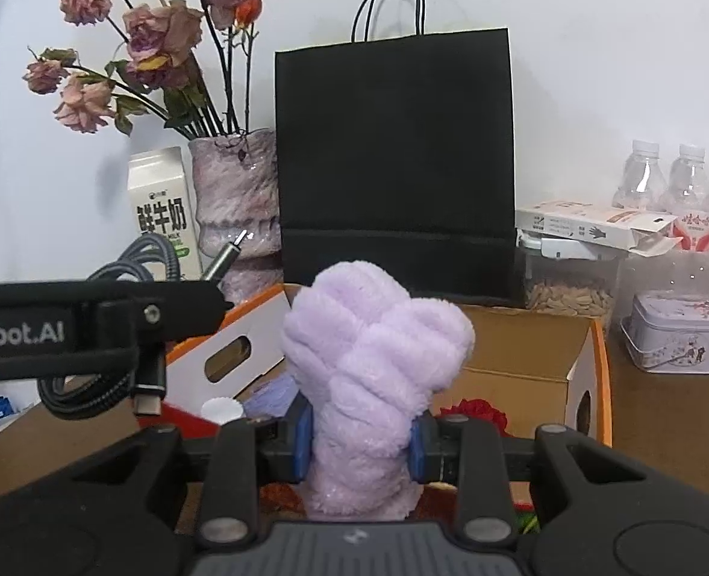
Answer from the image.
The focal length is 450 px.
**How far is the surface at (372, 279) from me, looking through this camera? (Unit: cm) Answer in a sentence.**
Relative to the camera, the surface at (372, 279) sits at a depth of 12.8 cm.

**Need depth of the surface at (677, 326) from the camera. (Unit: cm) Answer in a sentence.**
From where the picture was taken, the surface at (677, 326) is about 35.3 cm away.

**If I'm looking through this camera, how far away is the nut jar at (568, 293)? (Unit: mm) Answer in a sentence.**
The range from the camera to the nut jar at (568, 293) is 418 mm.

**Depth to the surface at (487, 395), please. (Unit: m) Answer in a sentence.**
The estimated depth of the surface at (487, 395) from the camera is 0.381 m.

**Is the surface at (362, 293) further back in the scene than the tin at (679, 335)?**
no

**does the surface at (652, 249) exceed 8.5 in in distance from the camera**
yes

